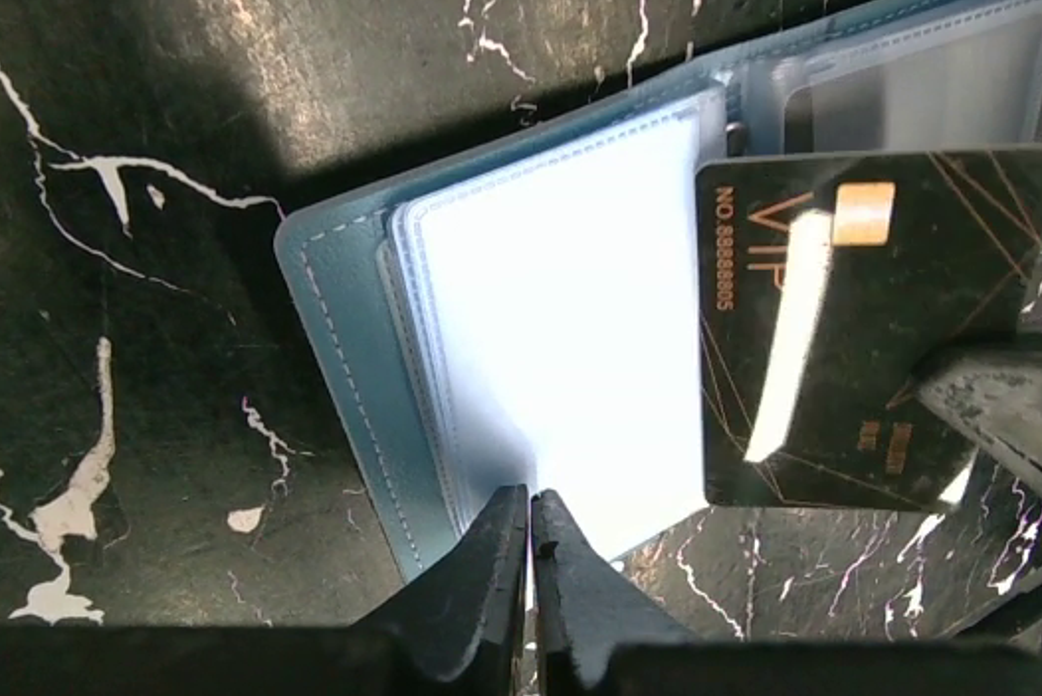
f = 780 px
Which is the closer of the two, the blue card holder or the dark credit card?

The blue card holder

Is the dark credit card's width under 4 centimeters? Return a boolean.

False

